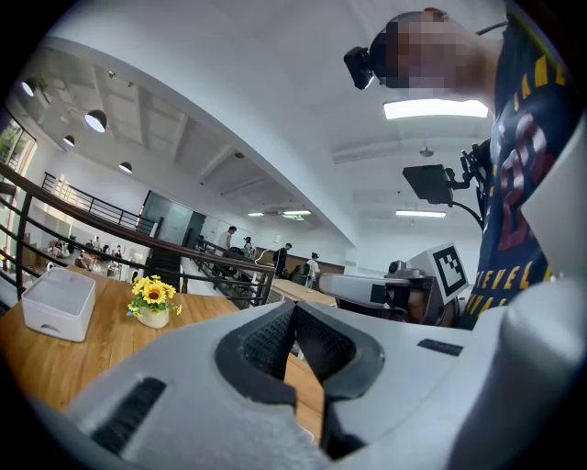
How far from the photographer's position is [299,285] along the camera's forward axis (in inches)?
93.97

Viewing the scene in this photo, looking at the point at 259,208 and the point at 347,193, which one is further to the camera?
the point at 259,208

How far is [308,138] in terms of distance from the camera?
207.1 centimetres

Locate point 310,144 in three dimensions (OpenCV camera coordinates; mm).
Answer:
(319, -1540, 2127)

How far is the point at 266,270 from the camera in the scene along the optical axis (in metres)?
1.642

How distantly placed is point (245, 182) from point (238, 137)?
4.045 meters

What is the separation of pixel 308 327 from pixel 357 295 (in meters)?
0.071

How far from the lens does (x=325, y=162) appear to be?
8.261 feet

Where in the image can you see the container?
[57,302]

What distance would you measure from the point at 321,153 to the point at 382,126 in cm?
121.6

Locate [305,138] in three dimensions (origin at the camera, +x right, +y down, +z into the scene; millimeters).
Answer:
(231, -1587, 2015)

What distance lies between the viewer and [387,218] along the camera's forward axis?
3949 millimetres

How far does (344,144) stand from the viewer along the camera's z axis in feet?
7.848

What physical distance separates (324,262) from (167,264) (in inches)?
230.90

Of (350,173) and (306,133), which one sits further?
(350,173)

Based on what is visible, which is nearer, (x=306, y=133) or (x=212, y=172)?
(x=306, y=133)

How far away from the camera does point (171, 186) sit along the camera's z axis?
4579 mm

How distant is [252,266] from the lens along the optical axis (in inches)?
59.11
